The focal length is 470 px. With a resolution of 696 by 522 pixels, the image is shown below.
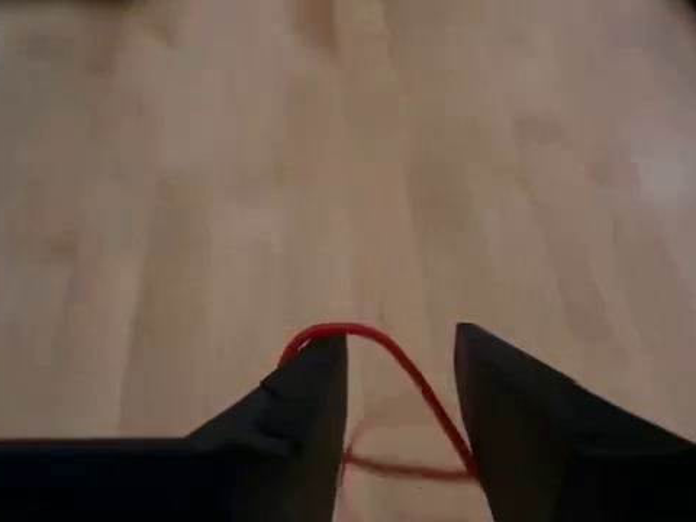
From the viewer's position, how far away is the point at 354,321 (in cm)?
27.7

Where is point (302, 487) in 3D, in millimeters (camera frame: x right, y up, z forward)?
(-6, -30, 61)

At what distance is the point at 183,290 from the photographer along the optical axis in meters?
0.281

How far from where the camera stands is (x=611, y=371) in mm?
270

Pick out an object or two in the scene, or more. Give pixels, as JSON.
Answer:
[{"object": "loose cord", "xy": [412, 370]}]

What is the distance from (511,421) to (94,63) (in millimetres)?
408

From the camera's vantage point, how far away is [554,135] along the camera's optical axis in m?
0.355

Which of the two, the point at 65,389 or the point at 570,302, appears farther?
the point at 570,302

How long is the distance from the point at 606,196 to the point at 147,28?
1.257 ft

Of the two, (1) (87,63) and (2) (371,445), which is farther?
(1) (87,63)

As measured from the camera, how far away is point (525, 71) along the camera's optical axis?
387 millimetres

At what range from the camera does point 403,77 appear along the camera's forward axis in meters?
0.376

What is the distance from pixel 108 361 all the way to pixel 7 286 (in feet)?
0.264

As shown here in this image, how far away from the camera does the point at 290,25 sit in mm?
399

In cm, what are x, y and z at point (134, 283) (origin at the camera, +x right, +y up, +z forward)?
(-12.7, -1.3, 28.1)

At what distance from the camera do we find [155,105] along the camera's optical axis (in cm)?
34.9

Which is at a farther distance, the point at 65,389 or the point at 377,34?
the point at 377,34

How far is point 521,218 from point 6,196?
339 mm
